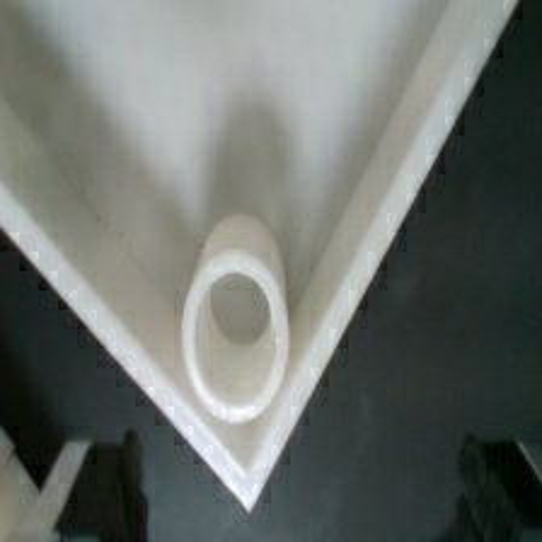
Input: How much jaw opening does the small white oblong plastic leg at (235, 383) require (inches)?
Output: 1.2 inches
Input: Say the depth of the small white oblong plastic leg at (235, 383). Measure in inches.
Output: 4.9 inches
